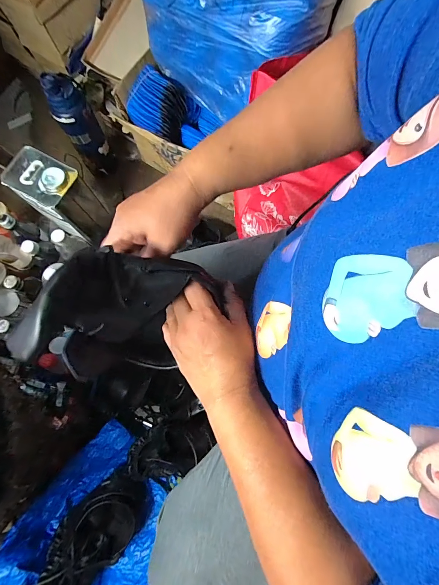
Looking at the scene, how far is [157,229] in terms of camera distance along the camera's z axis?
0.270m

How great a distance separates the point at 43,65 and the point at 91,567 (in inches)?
51.38

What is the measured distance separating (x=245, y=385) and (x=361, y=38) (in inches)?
11.82

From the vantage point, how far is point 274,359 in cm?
27.0

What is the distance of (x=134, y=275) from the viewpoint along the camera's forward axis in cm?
26.4

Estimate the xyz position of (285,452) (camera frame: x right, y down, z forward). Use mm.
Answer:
(55, 132, 245)

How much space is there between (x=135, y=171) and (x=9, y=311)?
1.757 feet

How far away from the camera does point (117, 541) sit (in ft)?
2.126

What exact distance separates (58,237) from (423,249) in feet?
2.388

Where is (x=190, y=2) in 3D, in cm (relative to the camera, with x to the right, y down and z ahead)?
(-5.1, -51.4, 53.5)

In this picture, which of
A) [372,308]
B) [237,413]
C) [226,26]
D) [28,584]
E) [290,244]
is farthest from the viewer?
[28,584]

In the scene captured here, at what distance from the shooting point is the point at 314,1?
1.498 ft

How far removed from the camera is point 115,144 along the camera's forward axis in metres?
0.909

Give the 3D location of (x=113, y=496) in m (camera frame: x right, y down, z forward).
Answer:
(-0.233, 0.452, 0.653)

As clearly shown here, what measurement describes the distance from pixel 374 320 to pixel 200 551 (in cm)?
35.5

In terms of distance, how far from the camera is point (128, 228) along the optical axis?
0.918 feet

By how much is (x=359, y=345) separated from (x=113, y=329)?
0.230 metres

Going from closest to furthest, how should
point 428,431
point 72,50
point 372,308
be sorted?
point 428,431
point 372,308
point 72,50

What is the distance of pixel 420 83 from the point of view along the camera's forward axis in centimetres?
18.3

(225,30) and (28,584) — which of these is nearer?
(225,30)

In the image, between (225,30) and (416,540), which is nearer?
(416,540)

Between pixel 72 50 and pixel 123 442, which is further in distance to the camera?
pixel 72 50

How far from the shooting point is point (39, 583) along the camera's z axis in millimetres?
584
